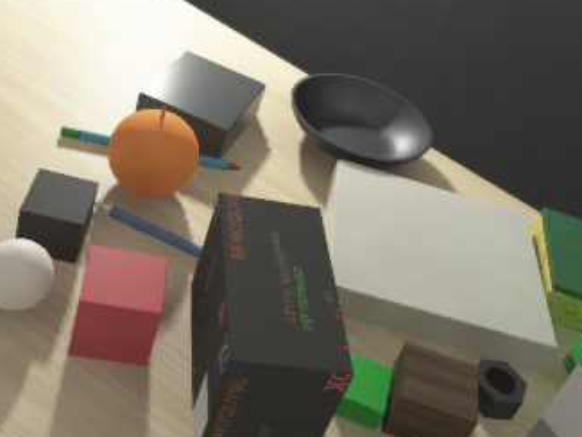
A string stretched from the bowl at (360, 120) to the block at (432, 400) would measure 329 mm.
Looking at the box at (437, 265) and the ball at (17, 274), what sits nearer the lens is the ball.
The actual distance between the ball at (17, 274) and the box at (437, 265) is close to 280 mm.
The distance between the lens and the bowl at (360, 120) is 748 mm.
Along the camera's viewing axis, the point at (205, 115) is 633 mm out.
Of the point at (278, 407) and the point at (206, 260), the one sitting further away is the point at (206, 260).
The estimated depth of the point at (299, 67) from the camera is 1150 mm.
